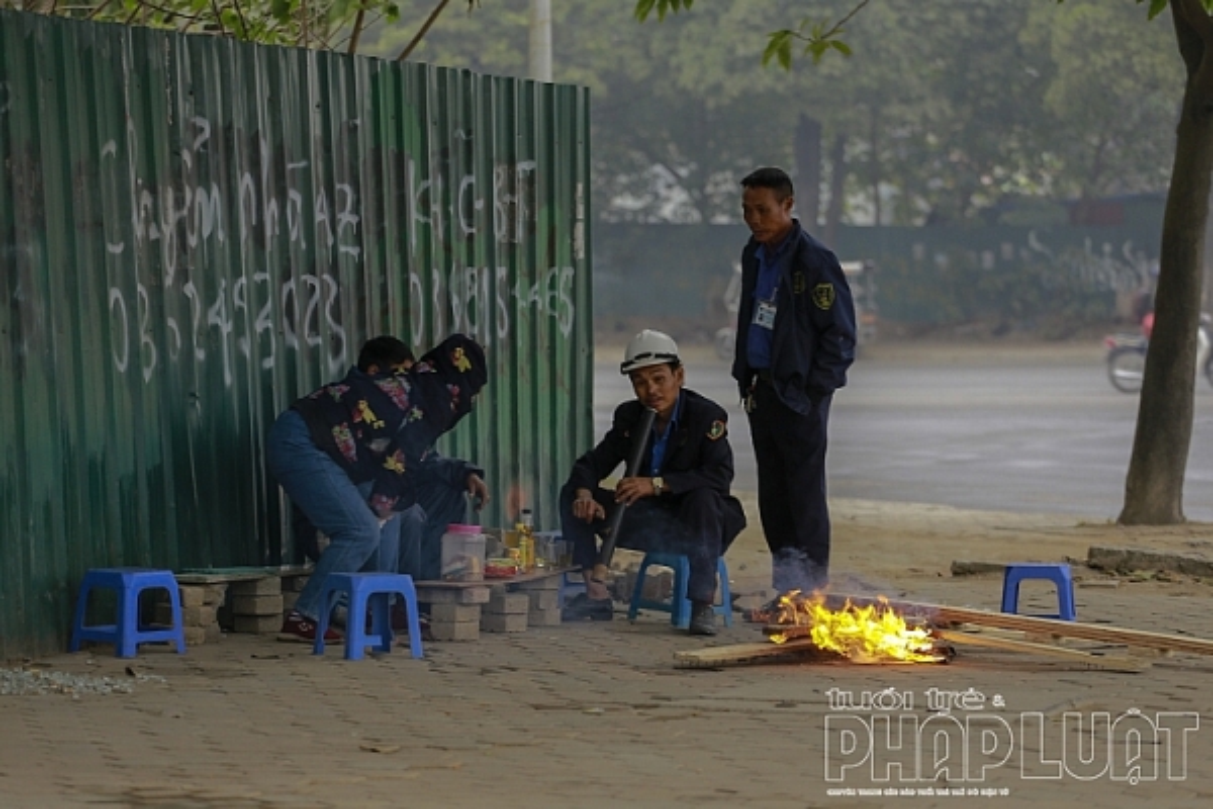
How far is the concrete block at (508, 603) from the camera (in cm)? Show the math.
Edges: (482, 608), (528, 607)
True size ≈ 19.7 cm
Size in the image = √((528 − 482)² + (608 − 607)²) = 46 px
Focal length ≈ 4080 px
Distance = focal length × true size ÷ size in the image = 4080 × 19.7 ÷ 46 = 1747.3 cm
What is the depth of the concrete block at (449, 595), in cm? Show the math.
Edges: (417, 596), (490, 596)
True size ≈ 30.0 cm
Size in the image = 490 − 417 = 73 px
Distance = focal length × true size ÷ size in the image = 4080 × 30.0 ÷ 73 = 1676.7 cm
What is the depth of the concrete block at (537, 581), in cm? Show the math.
Edges: (513, 583), (561, 581)
True size ≈ 20.9 cm
Size in the image = √((561 − 513)² + (583 − 581)²) = 48 px
Distance = focal length × true size ÷ size in the image = 4080 × 20.9 ÷ 48 = 1776.5 cm
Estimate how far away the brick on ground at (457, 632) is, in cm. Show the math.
Edges: (430, 631), (479, 630)
True size ≈ 20.5 cm
Size in the image = √((479 − 430)² + (631 − 630)²) = 49 px
Distance = focal length × true size ÷ size in the image = 4080 × 20.5 ÷ 49 = 1706.9 cm
